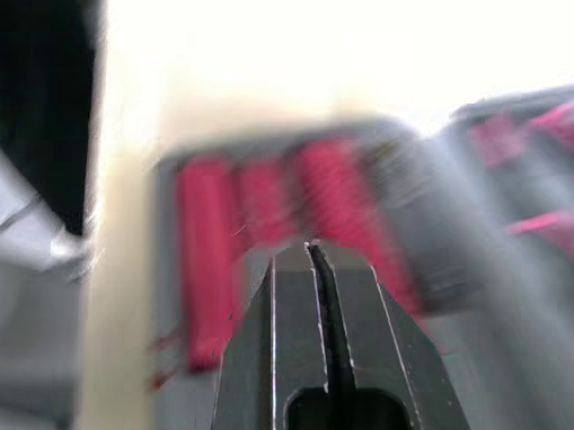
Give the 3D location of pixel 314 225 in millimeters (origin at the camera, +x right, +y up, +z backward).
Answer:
(10, -4, -167)

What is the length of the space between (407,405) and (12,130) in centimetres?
94.7

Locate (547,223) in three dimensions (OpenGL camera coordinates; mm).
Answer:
(95, -3, -165)

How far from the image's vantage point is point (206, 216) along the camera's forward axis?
6.82 inches

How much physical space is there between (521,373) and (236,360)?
10.8cm

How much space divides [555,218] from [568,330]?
0.155 ft

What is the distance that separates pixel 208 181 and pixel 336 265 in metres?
0.117

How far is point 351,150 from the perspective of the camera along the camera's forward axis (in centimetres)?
18.8

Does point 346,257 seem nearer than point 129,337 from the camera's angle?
Yes

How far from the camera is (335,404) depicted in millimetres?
60

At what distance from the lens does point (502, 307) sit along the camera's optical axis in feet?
0.476

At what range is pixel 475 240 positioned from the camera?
16.3 centimetres

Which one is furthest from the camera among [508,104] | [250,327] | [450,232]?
[508,104]

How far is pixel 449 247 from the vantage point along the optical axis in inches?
6.43

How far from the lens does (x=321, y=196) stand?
0.175 metres

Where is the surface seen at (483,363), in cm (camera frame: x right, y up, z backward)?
(5.9, -4.5, -13.4)

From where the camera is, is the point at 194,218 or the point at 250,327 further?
the point at 194,218

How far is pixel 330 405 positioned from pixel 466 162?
0.152 meters

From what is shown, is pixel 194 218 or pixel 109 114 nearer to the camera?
pixel 194 218

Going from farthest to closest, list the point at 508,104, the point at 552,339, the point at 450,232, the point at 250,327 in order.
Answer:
1. the point at 508,104
2. the point at 450,232
3. the point at 552,339
4. the point at 250,327

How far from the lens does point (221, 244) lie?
166mm

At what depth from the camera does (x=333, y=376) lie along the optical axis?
0.199 ft
